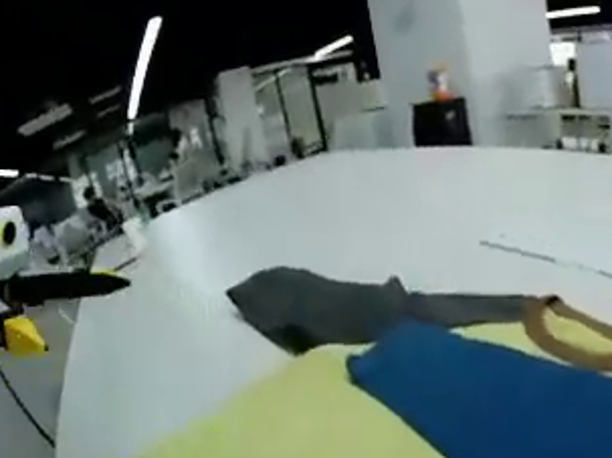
**I need to know if the brown-edged collar at (596, 337) is closer than 0.2 m to the camera. Write 1 for yes and 0 for no.**
0

**What is the distance between the camera and the surface at (99, 452), in metres? A rough figure will do. Just the number.**
0.3

**whether the surface at (118, 214) is farther from the viewer than the surface at (463, 49)
Write 1 for yes and 0 for no.**
1

**quick q: the surface at (108, 253) under 0.58 m from the cam? Write 1 for yes and 0 for no.**
0

**Could you estimate how far the surface at (421, 99) is from the camera, in metres? A rough figure will do. Just the number.**
3.1

**depth of the surface at (425, 122)
Report lengths in metres. A rough figure will do. Just the number.**
2.8

**Please give distance of the surface at (421, 99) from the surface at (99, 452). Report lengths in metres. A rough figure will do. Just the number.**
3.2

